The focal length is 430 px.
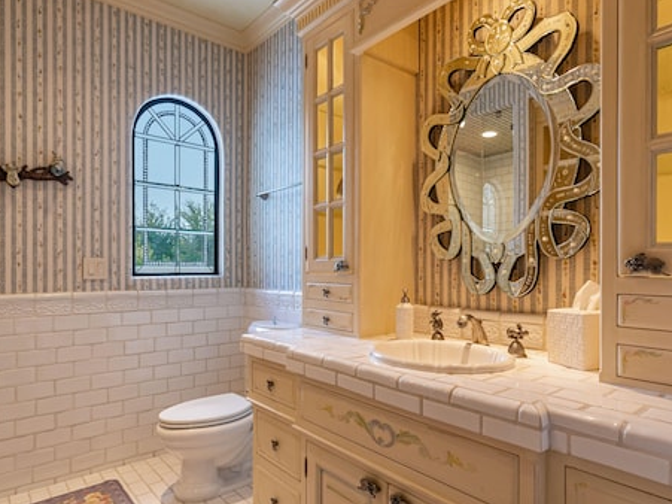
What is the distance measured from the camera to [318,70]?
7.21 ft

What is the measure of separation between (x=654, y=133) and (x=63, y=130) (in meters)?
2.84

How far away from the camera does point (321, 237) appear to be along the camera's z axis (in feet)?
7.05

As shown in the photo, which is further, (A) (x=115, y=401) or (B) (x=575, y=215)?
(A) (x=115, y=401)

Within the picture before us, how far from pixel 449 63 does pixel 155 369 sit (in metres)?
2.47

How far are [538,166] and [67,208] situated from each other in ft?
8.24

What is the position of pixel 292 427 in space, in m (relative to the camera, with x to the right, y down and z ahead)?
(-0.17, 0.68, 1.65)

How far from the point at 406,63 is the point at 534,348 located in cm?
139

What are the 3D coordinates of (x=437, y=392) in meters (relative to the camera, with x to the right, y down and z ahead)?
(0.26, 0.37, 1.09)

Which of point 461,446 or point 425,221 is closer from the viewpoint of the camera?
point 461,446

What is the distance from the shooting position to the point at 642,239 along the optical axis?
3.44 feet

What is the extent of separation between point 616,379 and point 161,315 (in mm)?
2569

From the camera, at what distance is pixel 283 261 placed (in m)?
2.80

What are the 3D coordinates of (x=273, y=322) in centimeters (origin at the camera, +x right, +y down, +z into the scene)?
(-40, 46, 273)

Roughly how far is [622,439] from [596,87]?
113cm

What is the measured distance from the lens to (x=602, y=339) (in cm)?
111

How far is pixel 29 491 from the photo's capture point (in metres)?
2.37

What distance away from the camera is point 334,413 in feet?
4.76

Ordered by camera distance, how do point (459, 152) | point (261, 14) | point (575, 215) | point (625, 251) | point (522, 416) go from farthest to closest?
point (261, 14) → point (459, 152) → point (575, 215) → point (625, 251) → point (522, 416)

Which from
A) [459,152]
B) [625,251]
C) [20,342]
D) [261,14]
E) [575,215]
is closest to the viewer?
[625,251]

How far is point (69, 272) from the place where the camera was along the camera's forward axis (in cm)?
256

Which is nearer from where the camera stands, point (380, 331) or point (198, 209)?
point (380, 331)

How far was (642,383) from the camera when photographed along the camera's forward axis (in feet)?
3.38
